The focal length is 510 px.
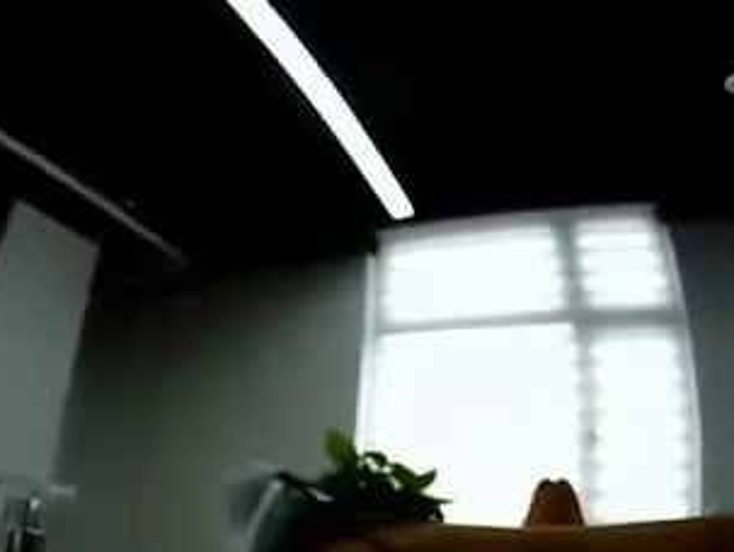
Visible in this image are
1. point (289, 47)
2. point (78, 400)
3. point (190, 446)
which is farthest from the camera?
point (78, 400)

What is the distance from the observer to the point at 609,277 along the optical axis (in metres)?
2.55

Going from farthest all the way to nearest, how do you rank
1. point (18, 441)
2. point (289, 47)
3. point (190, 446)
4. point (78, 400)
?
point (78, 400) > point (190, 446) > point (18, 441) > point (289, 47)

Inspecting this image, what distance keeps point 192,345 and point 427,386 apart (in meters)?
1.58

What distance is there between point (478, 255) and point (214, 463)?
76.30 inches

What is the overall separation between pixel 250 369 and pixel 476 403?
4.388 ft

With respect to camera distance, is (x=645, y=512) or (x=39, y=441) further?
(x=39, y=441)

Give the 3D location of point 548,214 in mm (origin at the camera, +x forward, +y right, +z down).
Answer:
(2865, 1054, -403)

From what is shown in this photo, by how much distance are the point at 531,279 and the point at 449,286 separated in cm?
46.7

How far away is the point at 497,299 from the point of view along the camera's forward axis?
2.73 m

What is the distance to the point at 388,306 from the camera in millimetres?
2952

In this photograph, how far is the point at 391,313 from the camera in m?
2.92

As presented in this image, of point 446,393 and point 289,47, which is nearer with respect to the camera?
point 289,47

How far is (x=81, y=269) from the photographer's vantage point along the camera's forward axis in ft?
9.65

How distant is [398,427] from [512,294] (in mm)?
941

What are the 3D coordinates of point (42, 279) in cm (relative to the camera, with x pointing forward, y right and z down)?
(264.3, -190.2, -7.6)

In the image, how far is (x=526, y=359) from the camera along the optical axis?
98.76 inches

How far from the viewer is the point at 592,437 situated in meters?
2.20

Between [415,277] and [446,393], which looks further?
[415,277]

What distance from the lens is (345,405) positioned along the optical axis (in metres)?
2.67

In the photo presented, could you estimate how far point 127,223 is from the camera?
2.96 meters

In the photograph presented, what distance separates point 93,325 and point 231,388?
62.13 inches

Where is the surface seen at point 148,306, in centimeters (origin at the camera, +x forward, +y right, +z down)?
(355.1, -159.0, 17.9)
